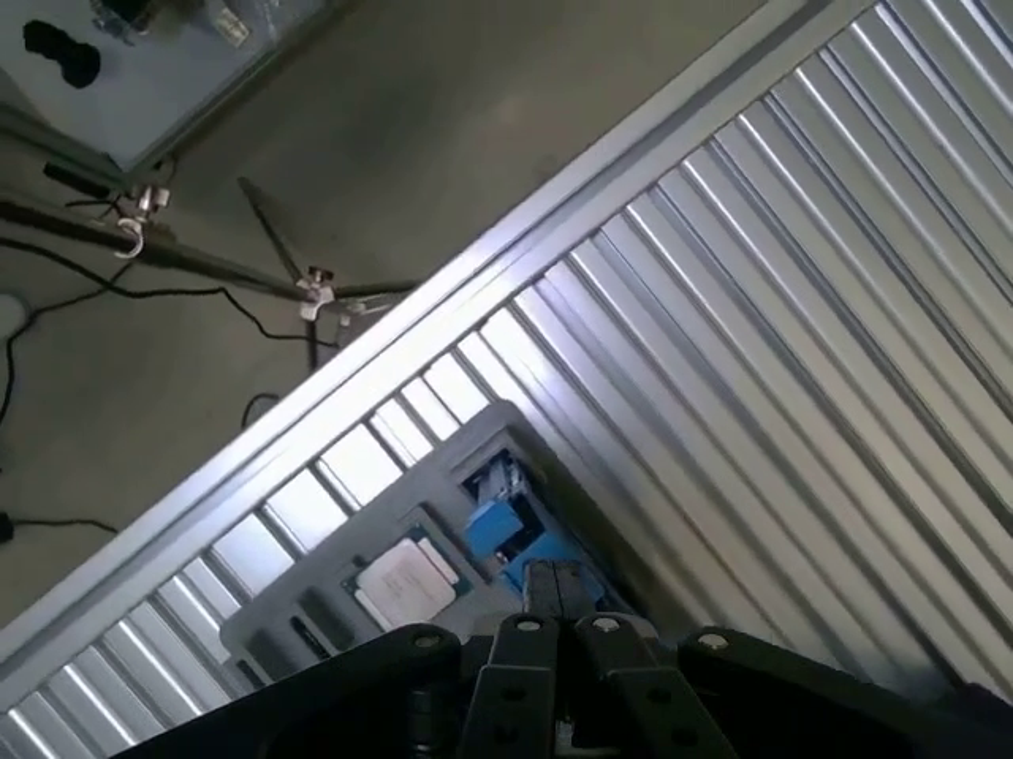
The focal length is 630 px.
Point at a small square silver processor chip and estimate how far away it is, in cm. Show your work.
Pixel: (407, 579)
Opposite edges: (370, 614), (443, 558)
Apparent size = sqrt((443 - 370)**2 + (614 - 558)**2) = 92 px
Real size ~ 4.8 cm
Distance from the camera = focal length * real size / apparent size = 630 * 4.8 / 92 = 32.9 cm
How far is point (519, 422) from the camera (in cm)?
33.6
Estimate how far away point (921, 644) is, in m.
0.344
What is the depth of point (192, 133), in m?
1.154
